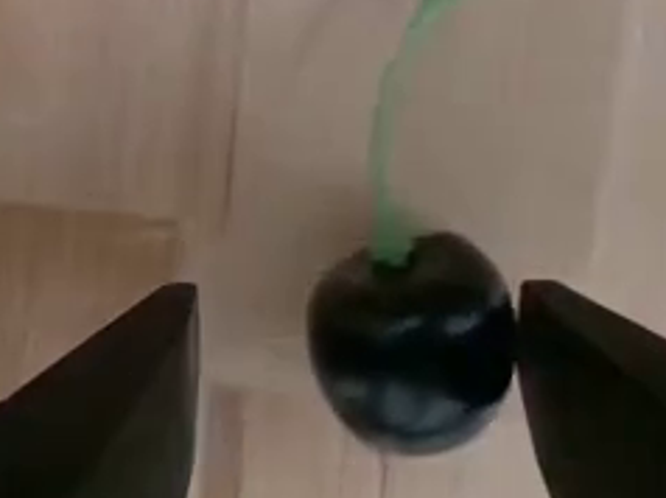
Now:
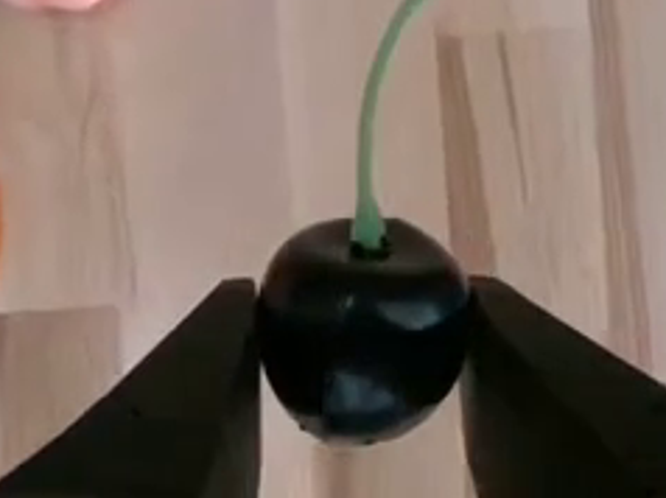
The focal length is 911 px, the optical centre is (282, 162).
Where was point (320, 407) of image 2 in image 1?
on the gripper
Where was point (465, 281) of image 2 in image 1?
on the gripper
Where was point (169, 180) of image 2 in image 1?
out of view
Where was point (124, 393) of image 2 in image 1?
on the gripper
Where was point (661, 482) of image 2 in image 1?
on the gripper
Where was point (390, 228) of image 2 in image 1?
on the gripper
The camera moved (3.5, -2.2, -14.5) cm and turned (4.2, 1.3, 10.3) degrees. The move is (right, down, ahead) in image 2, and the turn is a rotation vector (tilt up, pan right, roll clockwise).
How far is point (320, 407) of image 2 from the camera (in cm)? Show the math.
Same point in image 1: it moves with the camera, so can't triangulate
Depth ≈ 9.8 cm
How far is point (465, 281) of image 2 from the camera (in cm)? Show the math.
Same point in image 1: it moves with the camera, so can't triangulate
Depth ≈ 10.3 cm
